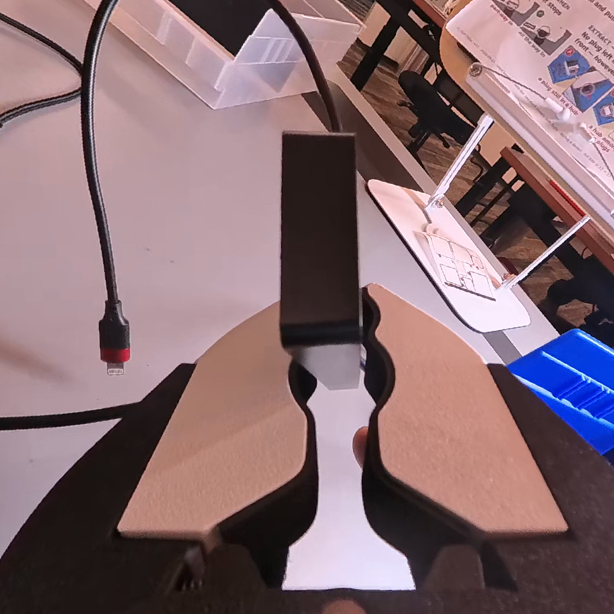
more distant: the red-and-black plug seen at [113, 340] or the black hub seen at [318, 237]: red-and-black plug
